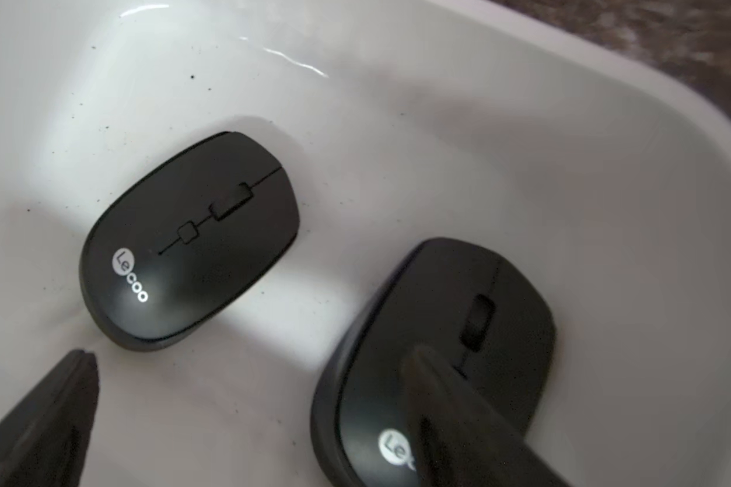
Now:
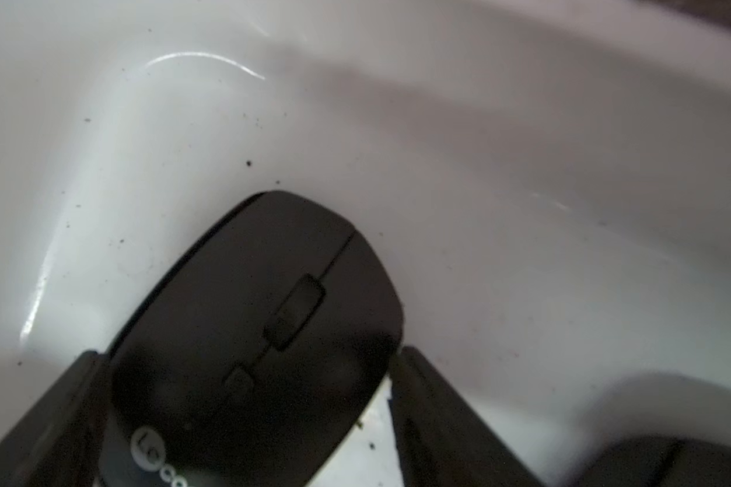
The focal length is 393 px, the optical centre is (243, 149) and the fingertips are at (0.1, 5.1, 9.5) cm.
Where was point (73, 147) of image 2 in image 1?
[82, 63]
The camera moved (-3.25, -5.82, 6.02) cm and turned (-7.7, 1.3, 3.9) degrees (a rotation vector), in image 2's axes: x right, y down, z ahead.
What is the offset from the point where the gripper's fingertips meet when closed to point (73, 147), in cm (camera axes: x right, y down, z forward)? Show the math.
Same point in image 1: (82, 63)
Lens distortion: small
Corrected for the turn = (82, 63) rotated by (7.7, -1.3, -3.9) degrees = (57, 17)
Shift in y = 17 - 147 = -130 px
Pixels from centre = 17 - 149 = -132 px
Depth = (focal length × move down - pixels from centre × move ahead) / shift = (393 × (-5.82) - (-132) × 6.02) / (-130) = (-2287.26 - (-794.64)) / (-130) = -1492.62 / (-130) = 11.5 cm
Right of the camera = (x - centre x) × depth / focal length = (73 - 243) × 11.5 / 393 = -5.0 cm
Down from the camera = (y - centre y) × depth / focal length = (147 - 149) × 11.5 / 393 = -0.1 cm
From the fingertips = (right, down, depth) - fingertips = (-5.0, -0.1, 11.5) - (0.1, 5.1, 9.5) = (-5.1, -5.2, 2.0) cm
Is that point where the fingertips would close? no
